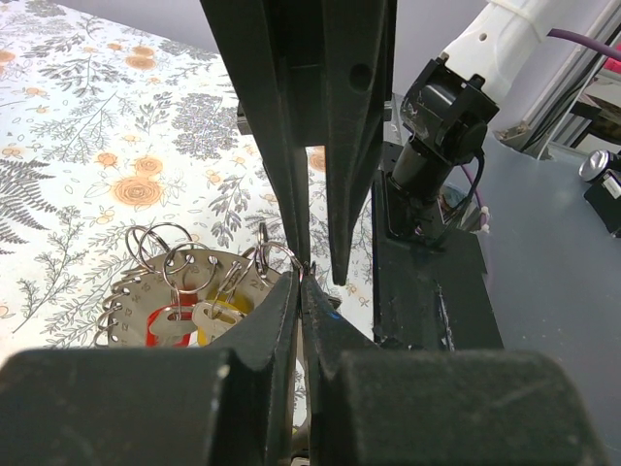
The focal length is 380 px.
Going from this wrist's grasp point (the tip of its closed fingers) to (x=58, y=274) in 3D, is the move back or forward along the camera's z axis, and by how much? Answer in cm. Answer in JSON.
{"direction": "forward", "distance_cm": 12.8}

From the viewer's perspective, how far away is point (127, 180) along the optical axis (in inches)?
14.35

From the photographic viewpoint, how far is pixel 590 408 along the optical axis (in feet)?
1.04

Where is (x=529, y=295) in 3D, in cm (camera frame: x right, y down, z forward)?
(24.1, 6.3, 40.1)

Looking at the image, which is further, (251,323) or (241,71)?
(241,71)

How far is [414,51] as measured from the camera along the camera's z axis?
2.109 ft

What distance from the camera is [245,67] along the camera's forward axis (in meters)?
0.13

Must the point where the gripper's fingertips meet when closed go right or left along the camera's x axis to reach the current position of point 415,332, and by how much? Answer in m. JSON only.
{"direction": "right", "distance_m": 0.099}

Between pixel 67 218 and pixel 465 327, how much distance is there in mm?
359

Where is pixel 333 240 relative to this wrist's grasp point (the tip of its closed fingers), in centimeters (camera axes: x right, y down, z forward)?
(1.3, -1.7, 0.1)

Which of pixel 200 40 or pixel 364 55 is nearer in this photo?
pixel 364 55

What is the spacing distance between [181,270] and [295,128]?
7.7 cm

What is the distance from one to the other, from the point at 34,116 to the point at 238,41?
380 mm

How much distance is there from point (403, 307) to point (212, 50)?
548mm

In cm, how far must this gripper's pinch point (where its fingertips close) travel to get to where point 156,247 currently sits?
20.7

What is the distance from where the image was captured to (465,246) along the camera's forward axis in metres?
0.43

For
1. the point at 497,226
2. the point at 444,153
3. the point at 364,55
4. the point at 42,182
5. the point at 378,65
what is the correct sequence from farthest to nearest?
1. the point at 497,226
2. the point at 444,153
3. the point at 42,182
4. the point at 378,65
5. the point at 364,55

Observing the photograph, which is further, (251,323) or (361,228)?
(361,228)

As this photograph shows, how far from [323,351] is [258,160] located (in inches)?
15.26

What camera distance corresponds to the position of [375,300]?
345 mm

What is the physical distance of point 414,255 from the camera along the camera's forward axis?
399mm

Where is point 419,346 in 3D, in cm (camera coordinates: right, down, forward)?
(9.8, 9.2, 31.7)

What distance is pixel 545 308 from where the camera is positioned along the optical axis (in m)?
0.39

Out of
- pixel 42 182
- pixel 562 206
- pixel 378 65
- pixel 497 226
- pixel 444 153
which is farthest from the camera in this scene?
pixel 562 206

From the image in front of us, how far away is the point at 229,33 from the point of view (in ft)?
0.41

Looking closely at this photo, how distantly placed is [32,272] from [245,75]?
0.24 meters

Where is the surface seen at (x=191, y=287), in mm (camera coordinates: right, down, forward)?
(-48, 22, 165)
